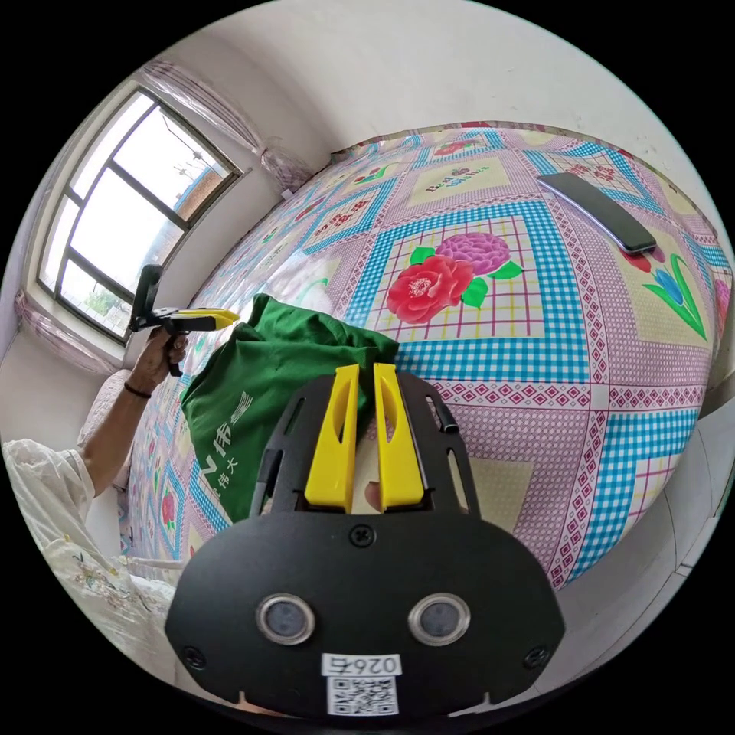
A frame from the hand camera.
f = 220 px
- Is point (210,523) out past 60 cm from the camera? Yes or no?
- No.
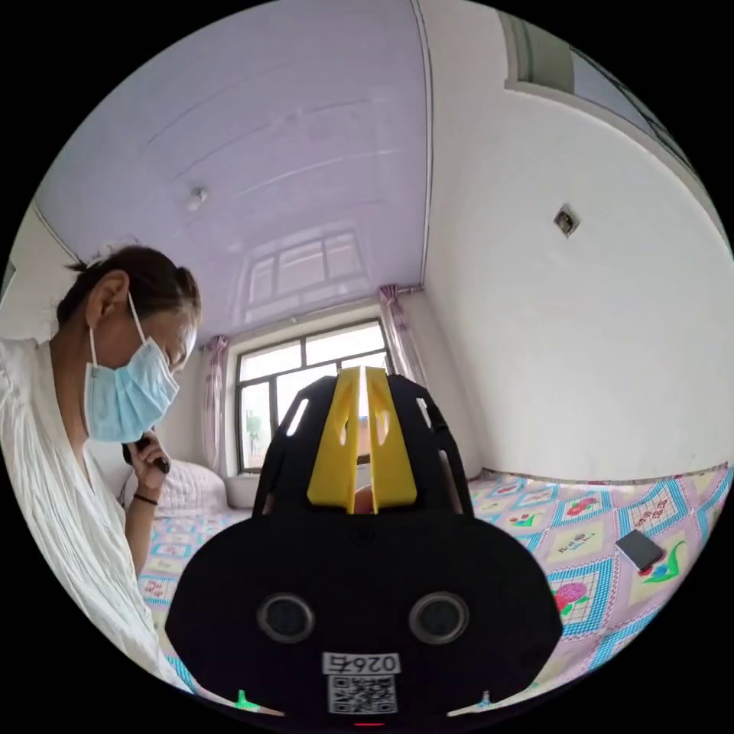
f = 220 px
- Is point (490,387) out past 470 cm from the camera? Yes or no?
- No.
